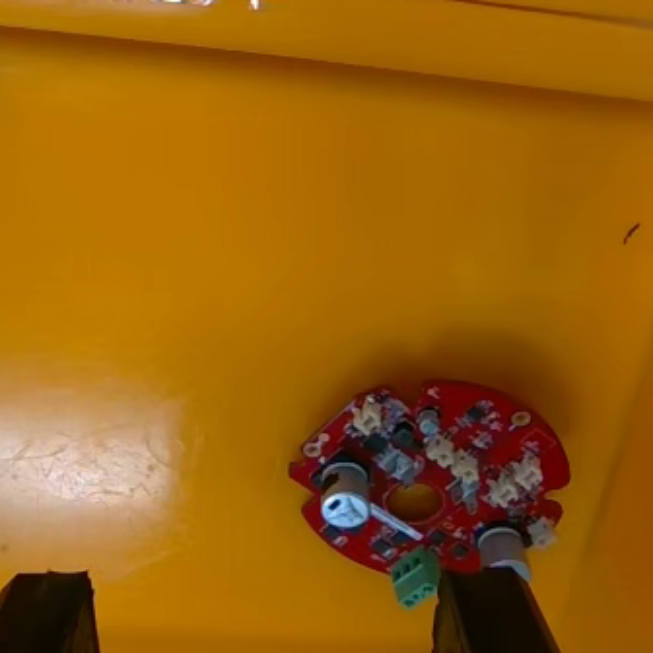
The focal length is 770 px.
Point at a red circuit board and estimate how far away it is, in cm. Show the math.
Pixel: (504, 461)
Endpoints: (290, 476), (568, 476)
Span in the image = 568 − 290 = 278 px
Actual span ≈ 9.4 cm
Depth = focal length × actual span / span in the image = 770 × 9.4 / 278 = 26.0 cm
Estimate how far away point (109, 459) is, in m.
0.27
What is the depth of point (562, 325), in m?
0.25
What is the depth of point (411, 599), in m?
0.27
